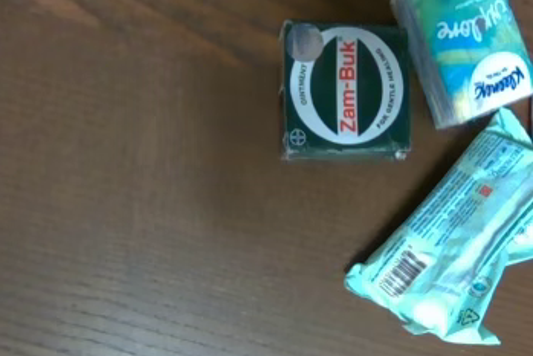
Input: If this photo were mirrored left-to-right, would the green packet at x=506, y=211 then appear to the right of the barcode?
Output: No.
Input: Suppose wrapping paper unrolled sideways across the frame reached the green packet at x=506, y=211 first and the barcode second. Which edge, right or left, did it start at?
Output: Right.
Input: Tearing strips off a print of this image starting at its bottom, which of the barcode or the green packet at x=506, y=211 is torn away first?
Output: The barcode.
